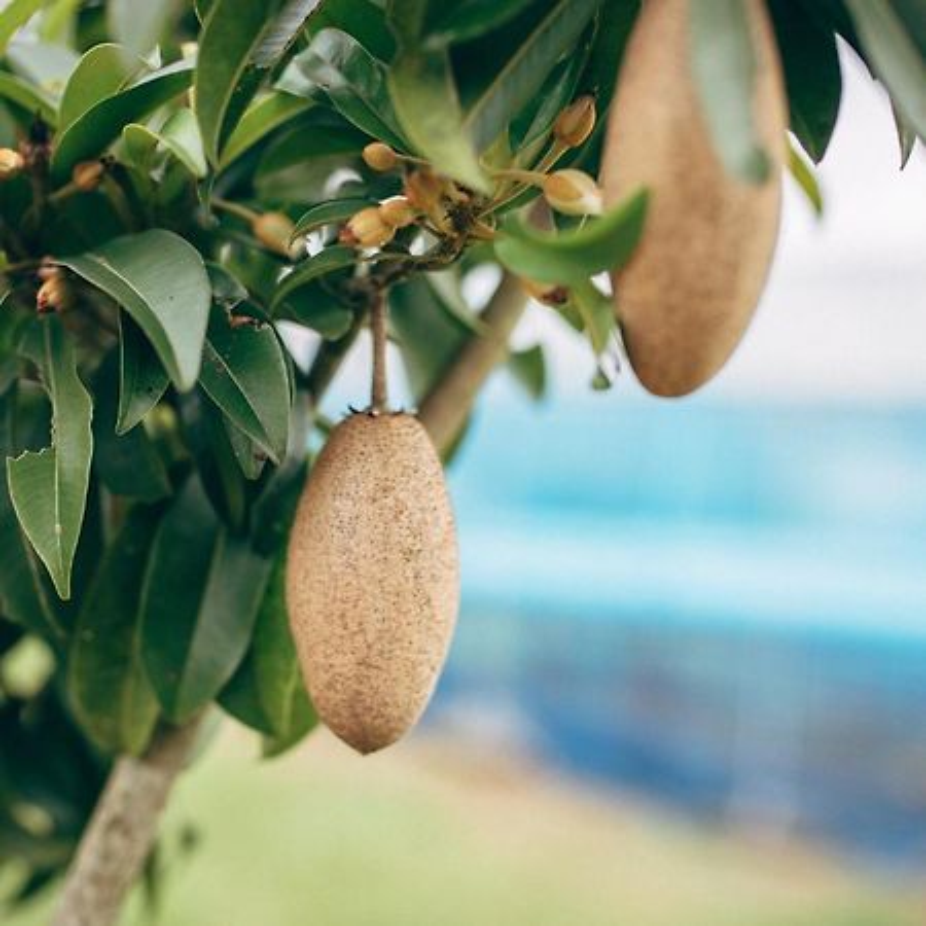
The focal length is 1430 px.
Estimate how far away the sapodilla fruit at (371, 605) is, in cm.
49.6
